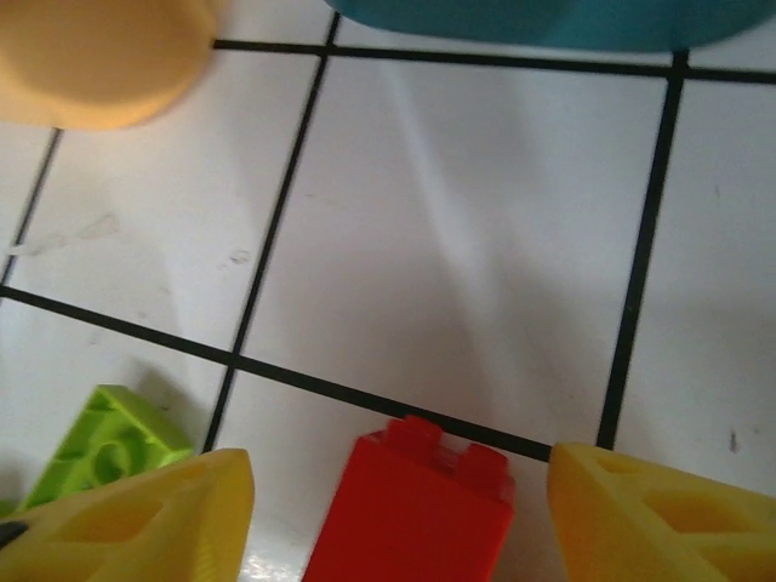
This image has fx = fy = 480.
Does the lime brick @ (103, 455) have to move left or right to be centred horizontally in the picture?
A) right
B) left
A) right
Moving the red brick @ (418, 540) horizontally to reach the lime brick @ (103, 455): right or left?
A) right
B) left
B) left
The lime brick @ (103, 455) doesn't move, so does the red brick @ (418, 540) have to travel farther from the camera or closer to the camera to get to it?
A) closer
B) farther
B) farther
